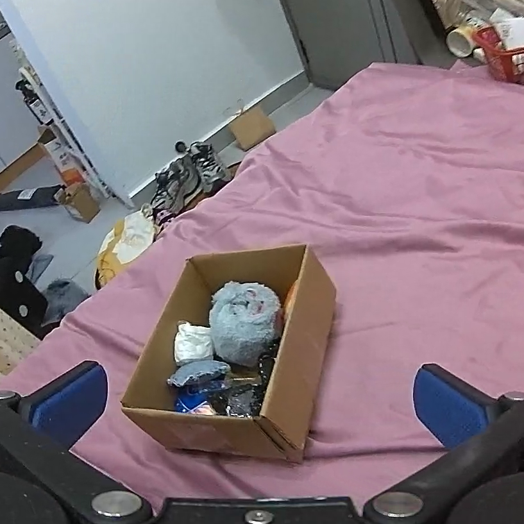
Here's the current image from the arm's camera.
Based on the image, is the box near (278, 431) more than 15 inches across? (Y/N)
N

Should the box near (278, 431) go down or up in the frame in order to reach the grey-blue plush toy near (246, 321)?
up

